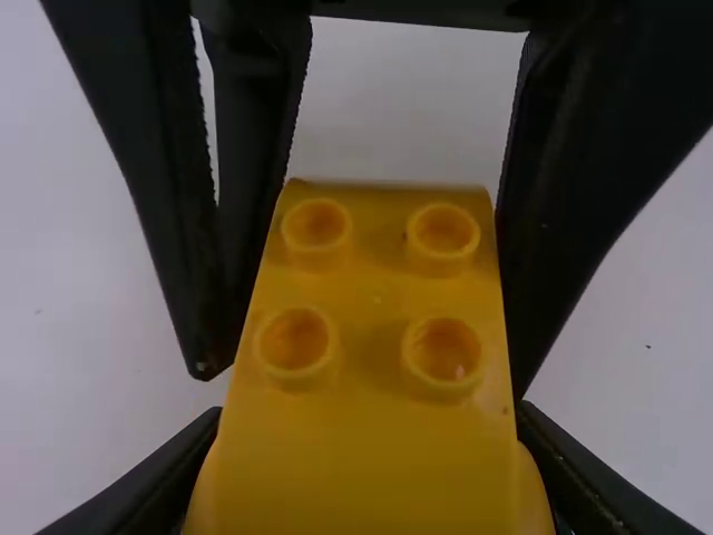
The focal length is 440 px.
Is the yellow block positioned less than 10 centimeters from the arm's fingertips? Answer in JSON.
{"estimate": true}
